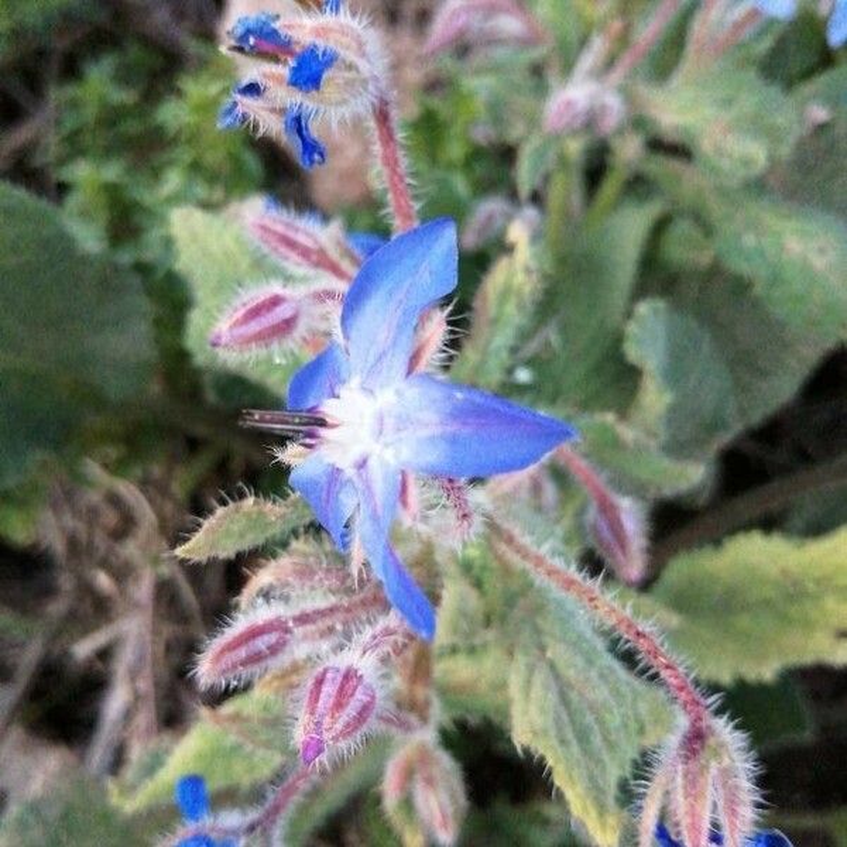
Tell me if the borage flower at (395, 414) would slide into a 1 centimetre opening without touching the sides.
Nope
